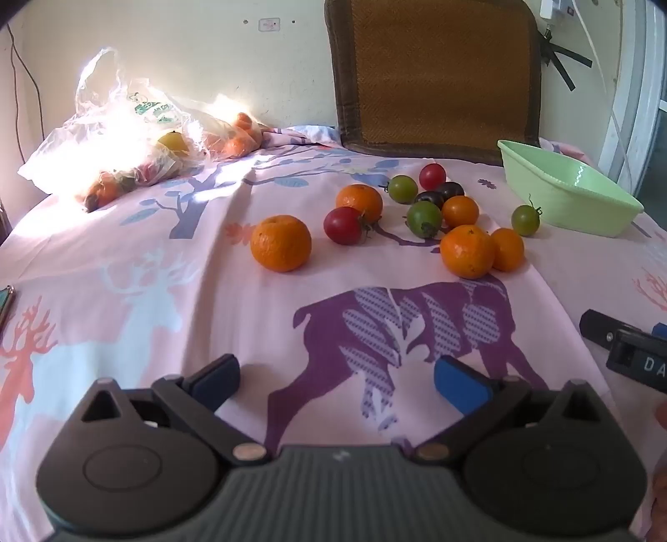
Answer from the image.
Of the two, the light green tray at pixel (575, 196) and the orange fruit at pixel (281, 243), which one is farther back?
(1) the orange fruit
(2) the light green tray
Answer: (2)
